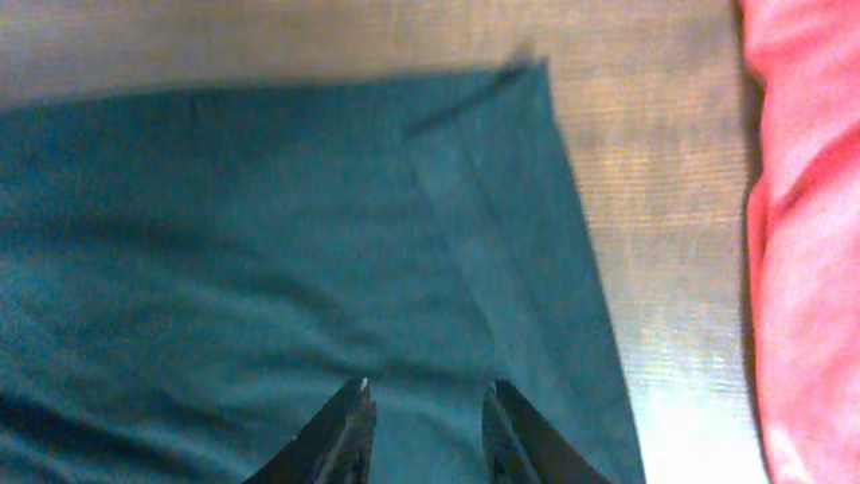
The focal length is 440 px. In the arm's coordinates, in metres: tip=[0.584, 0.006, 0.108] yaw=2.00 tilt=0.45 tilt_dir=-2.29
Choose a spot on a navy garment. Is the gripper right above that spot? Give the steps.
Navy garment: at (273, 241)
Going straight down, the gripper lands at: (474, 310)
Error right in the image ≈ -0.104 m
Error up in the image ≈ 0.031 m
Image right, in the arm's axes = (cos(yaw), sin(yaw)) = (cos(2.00), sin(2.00)) = (-0.416, 0.909)
Image up, in the arm's axes = (-sin(yaw), cos(yaw)) = (-0.909, -0.416)
Move = error right * image right + error up * image up = -0.104 * (-0.416, 0.909) + 0.031 * (-0.909, -0.416) = (0.015, -0.107) m
Goal = tip + move = (0.584, 0.006) + (0.015, -0.107) = (0.599, -0.101) m
Distance to move = sqrt(0.015^2 + (-0.107)^2) = 0.108 m
Lined up (within 0.02 m)? 0.108 >= 0.02, so no
